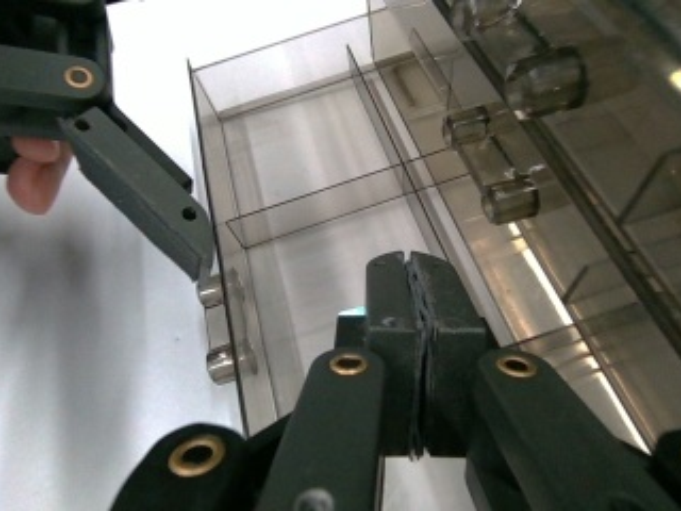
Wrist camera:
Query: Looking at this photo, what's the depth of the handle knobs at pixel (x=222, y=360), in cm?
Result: 13.5 cm
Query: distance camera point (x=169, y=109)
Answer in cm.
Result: 22.1 cm
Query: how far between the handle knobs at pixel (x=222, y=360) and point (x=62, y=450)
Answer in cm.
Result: 6.3 cm
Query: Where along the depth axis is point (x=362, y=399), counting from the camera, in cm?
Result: 6.1 cm
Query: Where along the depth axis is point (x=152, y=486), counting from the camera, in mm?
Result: 50 mm
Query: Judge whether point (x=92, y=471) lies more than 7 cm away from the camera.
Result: Yes
